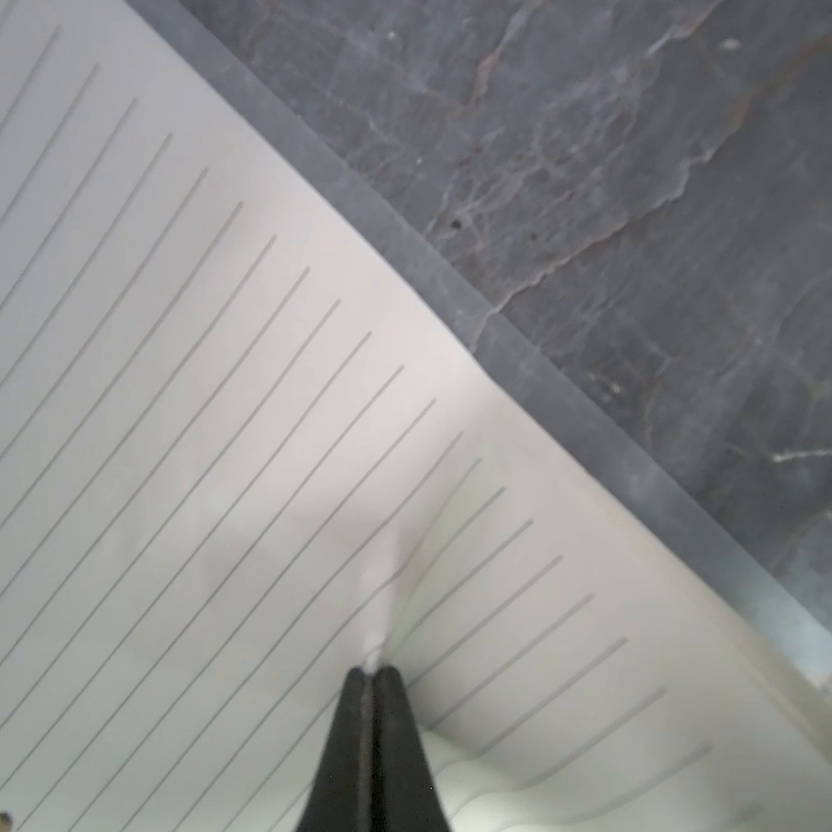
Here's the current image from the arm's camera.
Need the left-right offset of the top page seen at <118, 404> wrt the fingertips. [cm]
Estimate: 5.2cm left.
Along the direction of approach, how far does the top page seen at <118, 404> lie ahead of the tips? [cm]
Close to 2.3cm.
